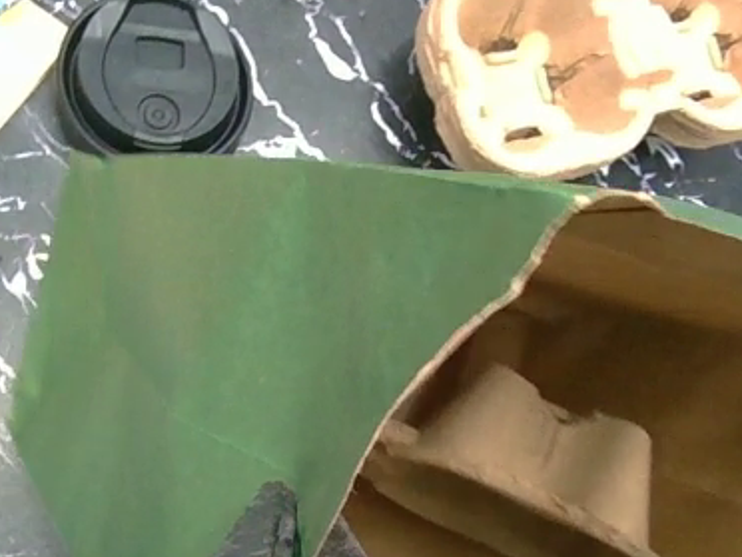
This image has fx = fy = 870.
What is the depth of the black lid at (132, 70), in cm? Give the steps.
Physical size ≈ 8.2 cm
Edge pixels: (58, 70), (246, 70)
Size in pixels = 246 - 58 = 188 px
Distance from the camera = focal length × physical size / size in pixels = 870 × 8.2 / 188 = 37.9 cm
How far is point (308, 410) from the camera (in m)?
0.132
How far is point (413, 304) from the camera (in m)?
0.114
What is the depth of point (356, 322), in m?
0.125
